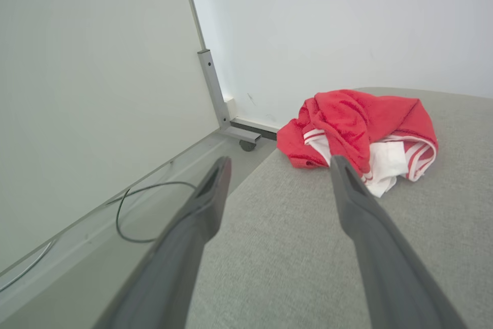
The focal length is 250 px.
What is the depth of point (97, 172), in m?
0.67
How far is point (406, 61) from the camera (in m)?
0.60
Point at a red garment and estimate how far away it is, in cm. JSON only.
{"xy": [360, 118], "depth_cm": 28.1}
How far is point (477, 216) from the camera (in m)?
0.22
